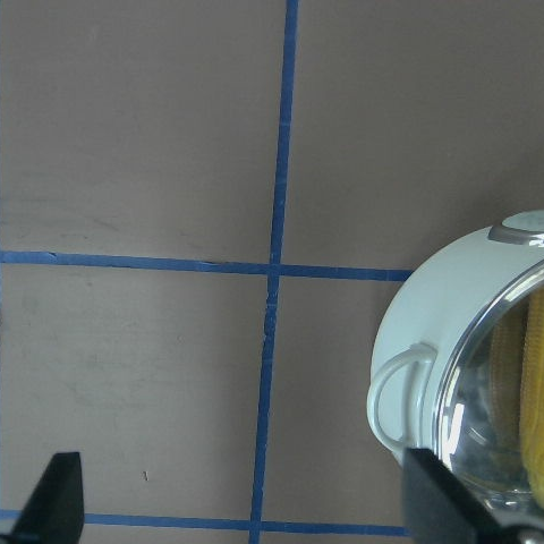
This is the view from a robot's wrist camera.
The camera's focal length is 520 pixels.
[INFO] Euclidean distance to the corn at pixel (x=537, y=425) from fingertips: 14 in
